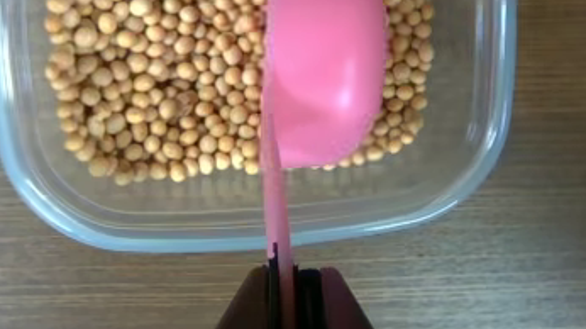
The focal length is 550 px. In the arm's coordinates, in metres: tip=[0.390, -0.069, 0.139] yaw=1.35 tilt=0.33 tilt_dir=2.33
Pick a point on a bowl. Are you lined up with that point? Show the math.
Bowl: at (197, 214)
Where the gripper would land: (238, 134)
Error right in the image: about -0.016 m
Error up in the image: about -0.019 m
Image right, in the arm's axes = (cos(yaw), sin(yaw)) = (cos(1.35), sin(1.35)) = (0.219, 0.976)
Image up, in the arm's axes = (-sin(yaw), cos(yaw)) = (-0.976, 0.219)
Move = error right * image right + error up * image up = -0.016 * (0.219, 0.976) + (-0.019) * (-0.976, 0.219) = (0.015, -0.020) m
Goal = tip + move = (0.390, -0.069) + (0.015, -0.020) = (0.405, -0.089) m
Length of the move = sqrt(0.015^2 + (-0.020)^2) = 0.025 m
Lined up (within 0.02 m)? 0.025 >= 0.02, so no
